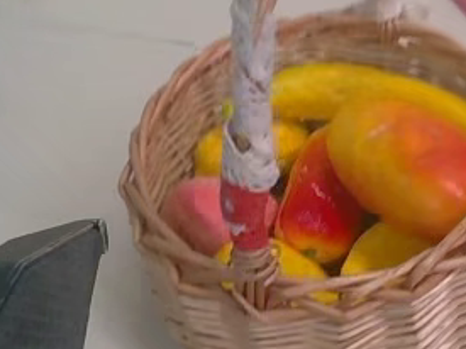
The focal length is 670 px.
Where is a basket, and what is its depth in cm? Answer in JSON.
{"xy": [410, 326], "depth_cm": 24.7}
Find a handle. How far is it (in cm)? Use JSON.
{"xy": [248, 177], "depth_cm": 20.5}
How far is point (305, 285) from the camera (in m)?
0.234
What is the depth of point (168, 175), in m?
0.323
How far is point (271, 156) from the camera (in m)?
0.207
